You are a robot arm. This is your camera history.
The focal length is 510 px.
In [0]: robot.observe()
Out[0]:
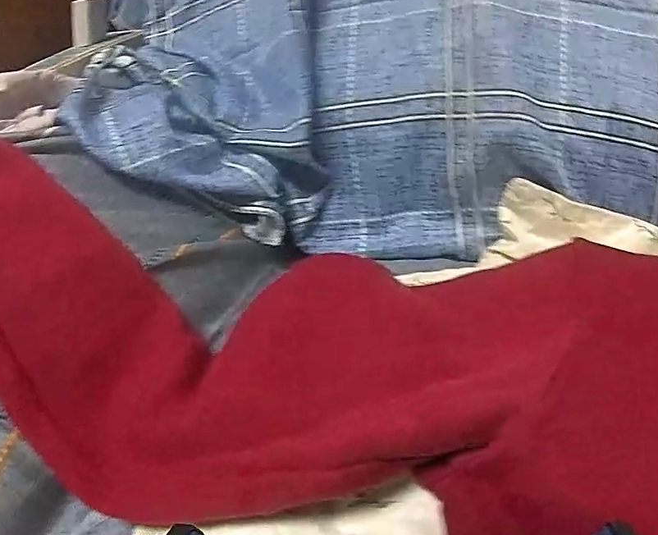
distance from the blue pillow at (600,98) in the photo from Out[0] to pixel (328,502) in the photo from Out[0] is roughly 0.302 meters
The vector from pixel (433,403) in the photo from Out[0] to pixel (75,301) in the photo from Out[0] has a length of 0.179 meters.
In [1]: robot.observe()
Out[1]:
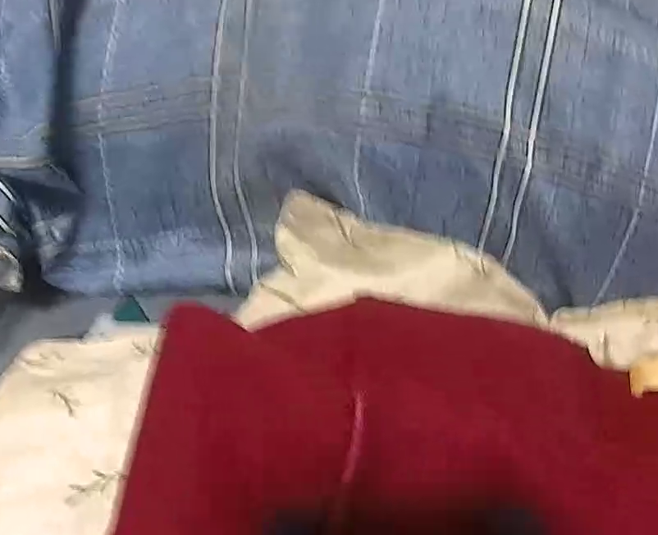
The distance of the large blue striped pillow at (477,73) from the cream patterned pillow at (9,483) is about 0.282 meters.
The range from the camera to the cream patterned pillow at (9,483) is 0.163 meters.
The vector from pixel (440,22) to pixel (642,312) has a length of 0.197 meters.
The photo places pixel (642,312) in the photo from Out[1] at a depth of 0.255 meters.
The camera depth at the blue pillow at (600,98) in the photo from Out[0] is 0.299 meters.
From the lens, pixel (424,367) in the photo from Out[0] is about 0.193 meters away.
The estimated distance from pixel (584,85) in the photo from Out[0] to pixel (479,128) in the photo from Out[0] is 0.081 meters.
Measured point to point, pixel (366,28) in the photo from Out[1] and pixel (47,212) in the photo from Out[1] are 0.206 meters apart.
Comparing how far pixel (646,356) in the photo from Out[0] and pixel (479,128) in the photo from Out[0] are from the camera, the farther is pixel (479,128) in the photo from Out[0].
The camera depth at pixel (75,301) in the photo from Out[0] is 0.233 meters.
